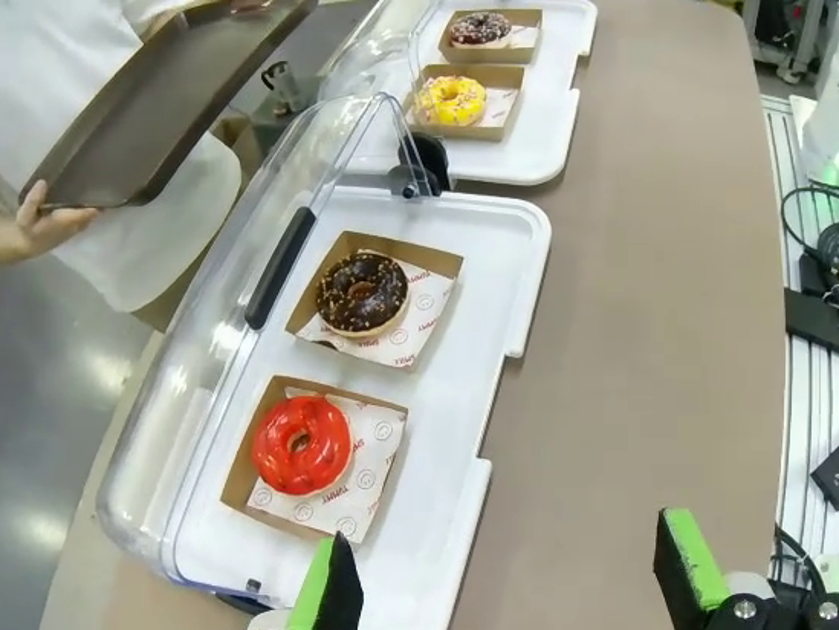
(1) Which is closer to where the photo was taken from, the chocolate sprinkled donut at [362, 289] or the white serving tray at [411, 557]?
Solution: white serving tray
(2) What gripper opening do I need for the chocolate sprinkled donut at [362, 289]? Use cm.
Solution: 9.1
